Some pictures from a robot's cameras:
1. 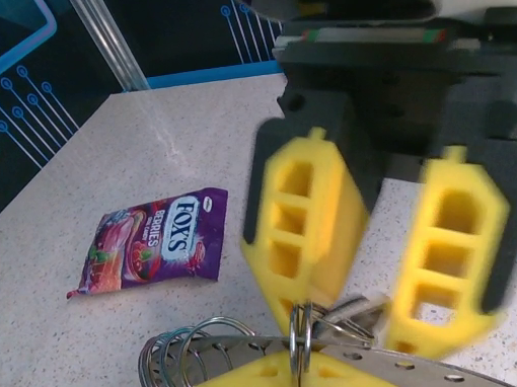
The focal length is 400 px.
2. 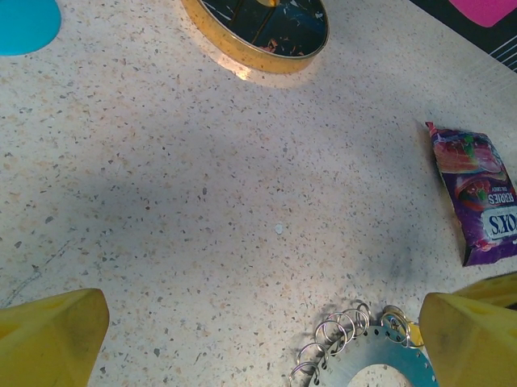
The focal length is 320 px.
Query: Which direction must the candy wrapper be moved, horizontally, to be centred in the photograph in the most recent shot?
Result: Left
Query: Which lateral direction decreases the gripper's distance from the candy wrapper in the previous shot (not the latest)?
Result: Left
